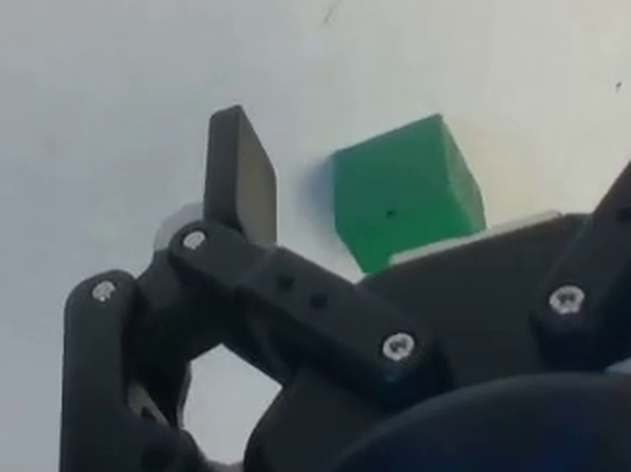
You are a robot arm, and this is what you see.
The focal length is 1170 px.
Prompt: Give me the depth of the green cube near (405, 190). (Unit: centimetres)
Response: Maybe 46.7 centimetres.

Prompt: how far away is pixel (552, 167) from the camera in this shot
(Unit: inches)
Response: Looks like 20.2 inches.

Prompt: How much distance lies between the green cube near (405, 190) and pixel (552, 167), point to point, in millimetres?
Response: It's about 82 millimetres.

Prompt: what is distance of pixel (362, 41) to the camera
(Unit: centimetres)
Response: Roughly 47.0 centimetres from the viewpoint.

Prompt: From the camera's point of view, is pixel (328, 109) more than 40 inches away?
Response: no

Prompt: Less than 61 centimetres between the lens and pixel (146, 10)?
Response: yes

